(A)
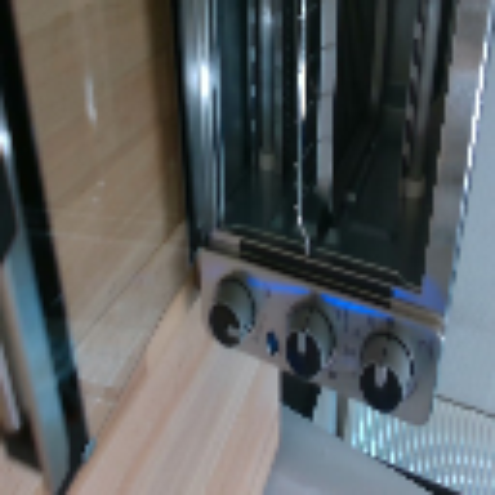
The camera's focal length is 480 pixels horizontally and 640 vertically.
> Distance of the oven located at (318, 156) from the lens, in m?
Roughly 0.358 metres
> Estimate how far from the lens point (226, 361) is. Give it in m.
Roughly 0.538 metres
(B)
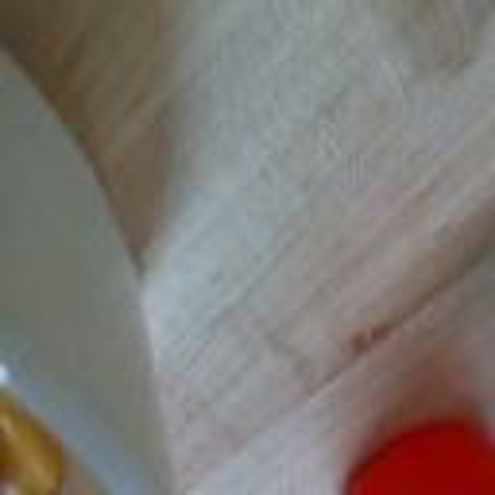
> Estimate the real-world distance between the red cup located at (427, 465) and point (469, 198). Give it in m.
Roughly 0.061 metres
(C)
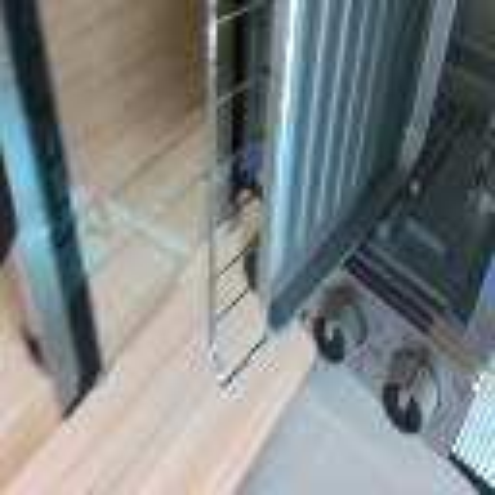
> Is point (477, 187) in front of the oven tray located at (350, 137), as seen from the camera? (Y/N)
N
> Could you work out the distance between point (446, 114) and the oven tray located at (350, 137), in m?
Roughly 0.180 metres
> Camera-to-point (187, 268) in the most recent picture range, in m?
Roughly 0.395 metres
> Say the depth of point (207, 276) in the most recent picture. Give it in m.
Roughly 0.423 metres
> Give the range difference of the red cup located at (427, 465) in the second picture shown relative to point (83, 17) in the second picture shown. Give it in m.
Roughly 0.056 metres
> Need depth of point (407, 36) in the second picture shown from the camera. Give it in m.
Roughly 0.080 metres
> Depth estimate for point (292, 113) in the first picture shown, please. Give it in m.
Roughly 0.447 metres
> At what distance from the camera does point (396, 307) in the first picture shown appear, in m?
Roughly 0.340 metres
